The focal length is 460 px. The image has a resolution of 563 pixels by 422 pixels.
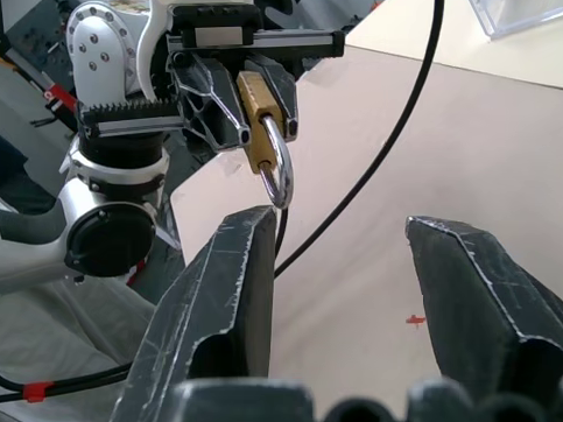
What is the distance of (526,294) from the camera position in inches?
2.59

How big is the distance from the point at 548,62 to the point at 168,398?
0.43m

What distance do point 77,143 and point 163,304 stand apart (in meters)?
0.29

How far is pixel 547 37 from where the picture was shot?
0.41 metres

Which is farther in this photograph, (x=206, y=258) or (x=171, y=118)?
(x=171, y=118)

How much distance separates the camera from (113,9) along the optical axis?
0.900 ft

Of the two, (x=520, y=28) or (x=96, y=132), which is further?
(x=520, y=28)

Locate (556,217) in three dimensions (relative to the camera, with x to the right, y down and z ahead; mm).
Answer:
(169, 4, 275)

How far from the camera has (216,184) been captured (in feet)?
2.14

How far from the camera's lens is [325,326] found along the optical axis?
33.3cm

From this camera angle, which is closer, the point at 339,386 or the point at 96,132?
the point at 96,132

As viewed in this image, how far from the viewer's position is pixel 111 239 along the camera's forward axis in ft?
1.10

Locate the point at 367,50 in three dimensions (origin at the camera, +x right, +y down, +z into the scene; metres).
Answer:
(0.125, -0.232, 0.660)

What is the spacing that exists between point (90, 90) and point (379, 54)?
17.34 inches

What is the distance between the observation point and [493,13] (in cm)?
44.5

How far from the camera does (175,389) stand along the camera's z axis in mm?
64

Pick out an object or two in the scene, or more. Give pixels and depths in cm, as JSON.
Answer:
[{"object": "brass padlock", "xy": [255, 110], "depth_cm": 13.7}]

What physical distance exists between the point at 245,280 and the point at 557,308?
0.148ft
